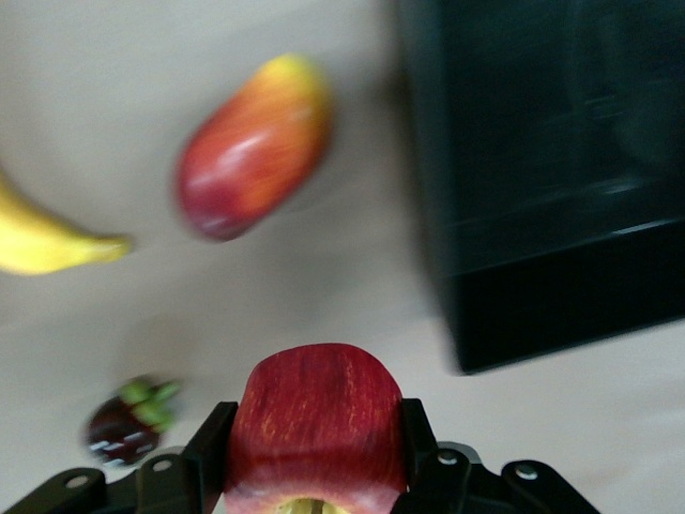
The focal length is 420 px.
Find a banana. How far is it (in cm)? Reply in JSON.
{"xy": [41, 243], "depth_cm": 26.3}
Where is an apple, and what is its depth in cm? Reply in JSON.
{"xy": [315, 439], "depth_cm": 11.9}
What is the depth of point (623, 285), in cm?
31.1
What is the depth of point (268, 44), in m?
0.25
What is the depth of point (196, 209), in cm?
23.6
